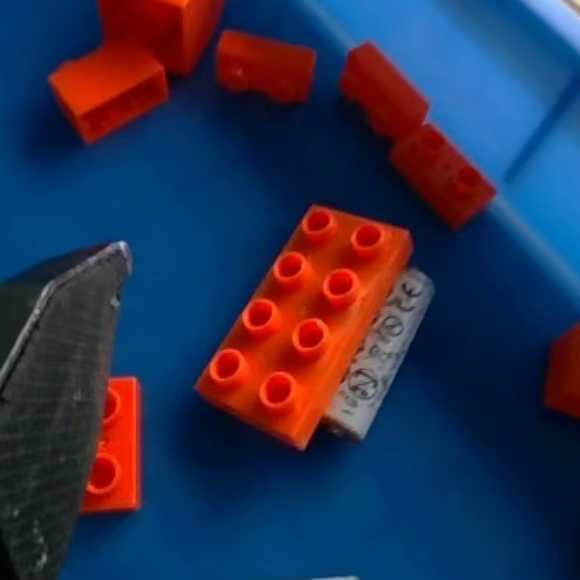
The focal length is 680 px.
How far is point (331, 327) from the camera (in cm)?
16.2
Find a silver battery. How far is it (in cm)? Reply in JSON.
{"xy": [377, 360], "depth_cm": 16.5}
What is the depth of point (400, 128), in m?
0.200
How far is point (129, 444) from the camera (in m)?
0.153
